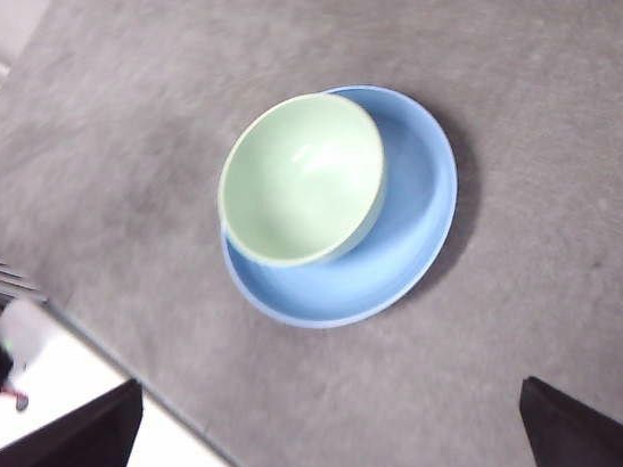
<question>How far ahead along the tool axis is the blue plate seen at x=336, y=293 from the TCP? A rough figure will do. Don't use digits.</question>
<answer>twenty-six centimetres</answer>
<question>How far ahead along the tool axis is the green bowl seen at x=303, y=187 from the TCP? A rough figure will do. Don't use digits.</question>
<answer>thirty-two centimetres</answer>
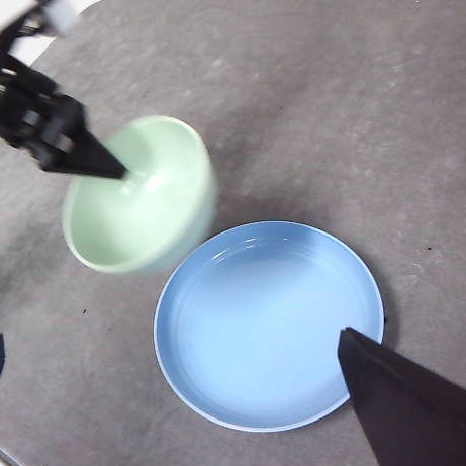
<question>How far ahead along the tool axis is the blue plate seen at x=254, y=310 from the TCP? A rough figure will do. Don't use digits.</question>
<answer>twenty-seven centimetres</answer>
<question>How far ahead along the tool axis is the green bowl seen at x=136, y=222 from the TCP? A rough figure will do. Don't use digits.</question>
<answer>thirty centimetres</answer>
